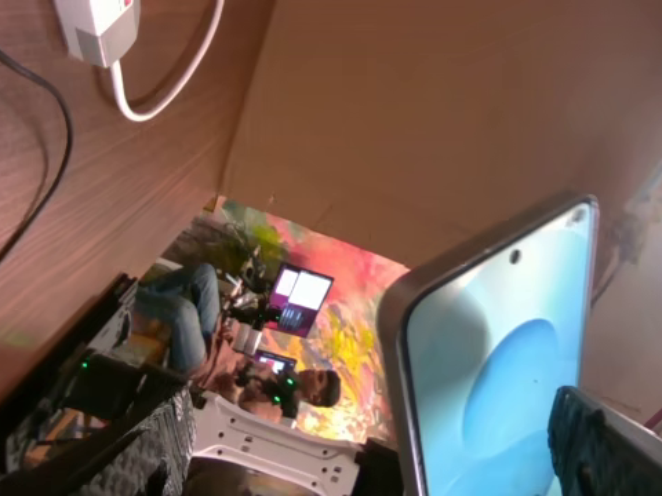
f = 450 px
For which would a laser rangefinder at the camera measure a longer light flight time: the white adapter at column 98, row 21 or the phone at column 482, row 318?
A) the phone
B) the white adapter

B)

If the gripper moved left, as seen from its wrist camera, would that carry it toward the white adapter at column 98, row 21?
A) no
B) yes

B)

From the viewpoint of someone facing the lens, which side is the phone at column 482, row 318 on when compared to the white adapter at column 98, row 21, left or right?
A) right
B) left

B)

Would the phone at column 482, row 318 need a longer hook than the white adapter at column 98, row 21 to pull it in to the camera?
A) no
B) yes

A)

